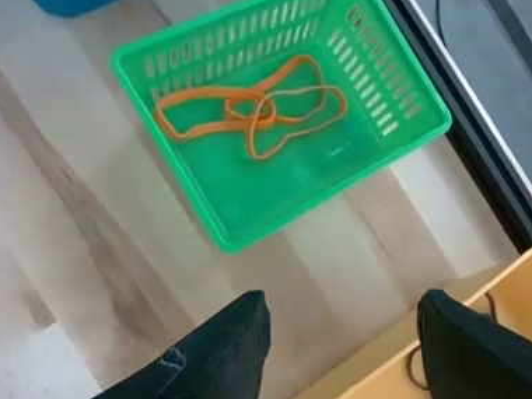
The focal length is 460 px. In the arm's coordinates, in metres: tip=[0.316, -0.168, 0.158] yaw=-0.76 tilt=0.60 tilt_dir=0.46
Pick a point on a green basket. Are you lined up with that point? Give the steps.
Green basket: at (329, 23)
Where the gripper would land if lowered straight down: (259, 320)
Offset right in the image ~ 0.037 m
Offset up in the image ~ 0.185 m
Image right, in the arm's axes = (cos(yaw), sin(yaw)) = (cos(-0.76), sin(-0.76)) = (0.725, -0.689)
Image up, in the arm's axes = (-sin(yaw), cos(yaw)) = (0.689, 0.725)
Move = offset right * image right + offset up * image up = 0.037 * (0.725, -0.689) + 0.185 * (0.689, 0.725) = (0.154, 0.109) m
Target = tip + move = (0.316, -0.168) + (0.154, 0.109) = (0.470, -0.059) m
Length of the move = sqrt(0.154**2 + 0.109**2) = 0.189 m
Lined up (within 0.02 m)? 0.189 >= 0.02, so no
